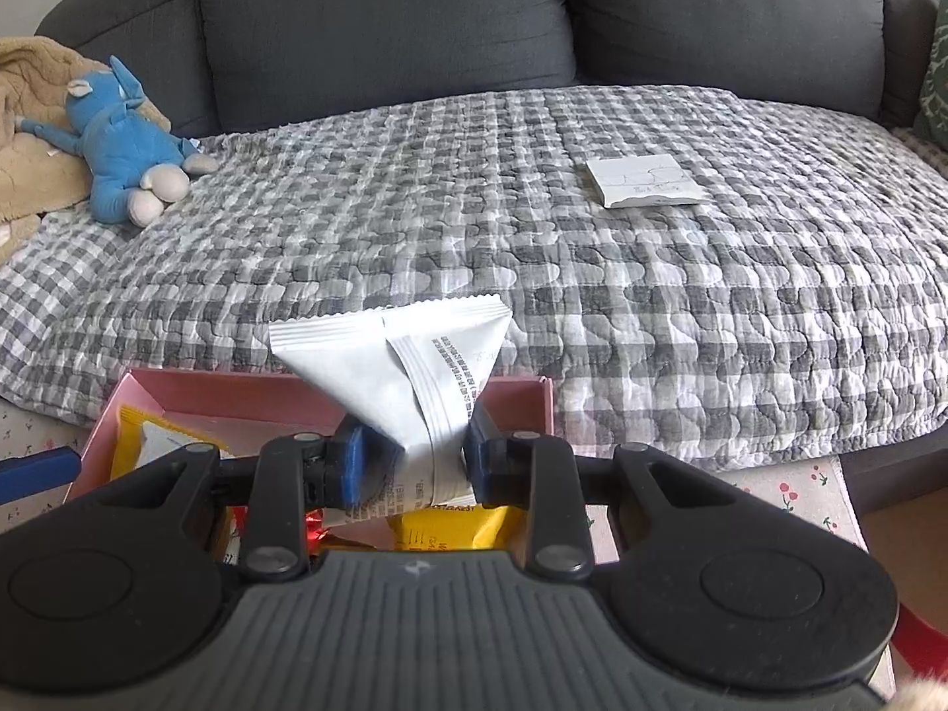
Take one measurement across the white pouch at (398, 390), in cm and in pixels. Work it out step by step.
Actual size ≈ 5.3 cm
Edges: (387, 309), (416, 508)
Size in the image = √((416 − 387)² + (508 − 309)²) = 201 px
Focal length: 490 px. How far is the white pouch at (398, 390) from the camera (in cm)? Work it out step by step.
Depth = focal length × actual size / size in the image = 490 × 5.3 / 201 = 12.9 cm
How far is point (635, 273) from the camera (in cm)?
25.9
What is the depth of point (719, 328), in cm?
23.1
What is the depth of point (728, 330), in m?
0.229
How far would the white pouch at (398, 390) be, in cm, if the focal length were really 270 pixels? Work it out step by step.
Depth = focal length × actual size / size in the image = 270 × 5.3 / 201 = 7.1 cm
